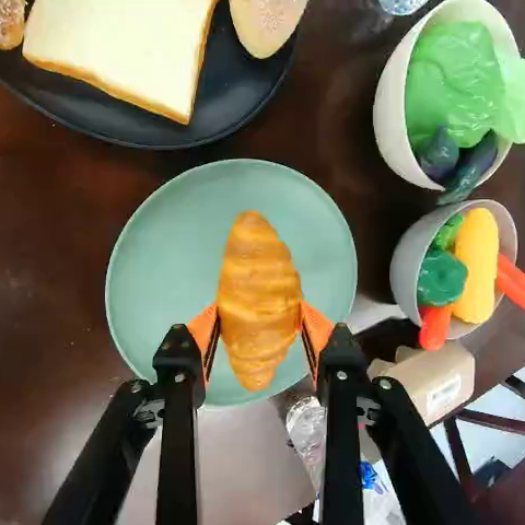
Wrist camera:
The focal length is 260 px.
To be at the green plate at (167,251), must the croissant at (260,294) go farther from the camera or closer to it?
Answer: Farther
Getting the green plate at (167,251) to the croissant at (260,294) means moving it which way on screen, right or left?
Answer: Right
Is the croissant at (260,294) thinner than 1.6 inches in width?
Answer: No
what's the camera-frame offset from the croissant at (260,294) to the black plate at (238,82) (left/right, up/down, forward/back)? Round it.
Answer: 1 inch to the left, 7 inches up, 2 inches forward
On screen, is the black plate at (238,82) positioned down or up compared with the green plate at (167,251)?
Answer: Up
